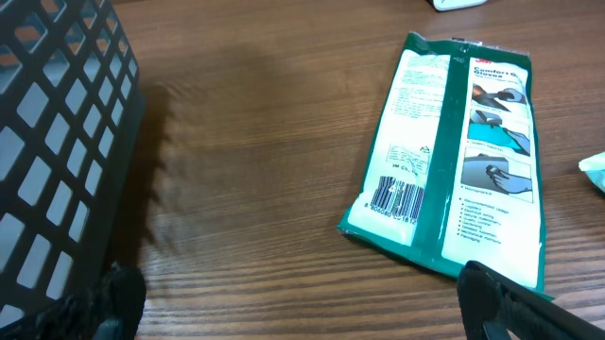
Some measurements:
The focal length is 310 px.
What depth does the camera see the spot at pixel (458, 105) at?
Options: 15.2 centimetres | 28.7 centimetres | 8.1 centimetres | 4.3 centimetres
28.7 centimetres
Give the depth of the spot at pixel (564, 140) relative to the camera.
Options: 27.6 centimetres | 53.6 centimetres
27.6 centimetres
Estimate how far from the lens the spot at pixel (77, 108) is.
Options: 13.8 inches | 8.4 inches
8.4 inches
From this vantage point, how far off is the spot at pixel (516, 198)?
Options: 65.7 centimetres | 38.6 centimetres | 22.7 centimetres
22.7 centimetres
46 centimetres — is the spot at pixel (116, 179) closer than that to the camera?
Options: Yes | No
Yes
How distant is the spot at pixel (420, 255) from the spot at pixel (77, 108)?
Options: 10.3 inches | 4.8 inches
10.3 inches
